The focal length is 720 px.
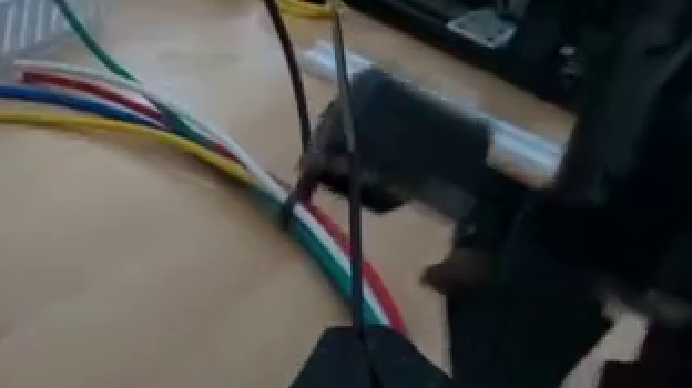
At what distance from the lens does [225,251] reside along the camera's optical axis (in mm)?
285

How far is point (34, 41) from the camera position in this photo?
35.7 cm

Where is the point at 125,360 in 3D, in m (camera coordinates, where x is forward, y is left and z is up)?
(0.216, 0.068, -0.052)

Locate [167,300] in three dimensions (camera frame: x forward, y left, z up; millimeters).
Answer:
(247, 63, -38)

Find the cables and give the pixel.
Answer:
[165, 136]

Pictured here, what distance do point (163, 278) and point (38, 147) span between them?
0.093m

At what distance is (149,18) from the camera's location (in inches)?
18.95

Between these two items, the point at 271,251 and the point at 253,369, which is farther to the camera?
the point at 271,251

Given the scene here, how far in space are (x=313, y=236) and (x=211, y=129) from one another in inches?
3.51

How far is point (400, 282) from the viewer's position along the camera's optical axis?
31.3 cm

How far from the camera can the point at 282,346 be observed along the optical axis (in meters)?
0.248

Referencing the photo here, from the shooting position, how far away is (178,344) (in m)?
0.230

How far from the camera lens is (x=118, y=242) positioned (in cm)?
26.4

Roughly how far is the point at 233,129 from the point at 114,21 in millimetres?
137

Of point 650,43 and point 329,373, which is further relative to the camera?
point 650,43

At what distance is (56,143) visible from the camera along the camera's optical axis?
1.012 feet

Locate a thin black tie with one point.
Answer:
(355, 238)

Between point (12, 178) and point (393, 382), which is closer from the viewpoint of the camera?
point (393, 382)

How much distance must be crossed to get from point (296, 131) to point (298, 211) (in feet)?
0.322
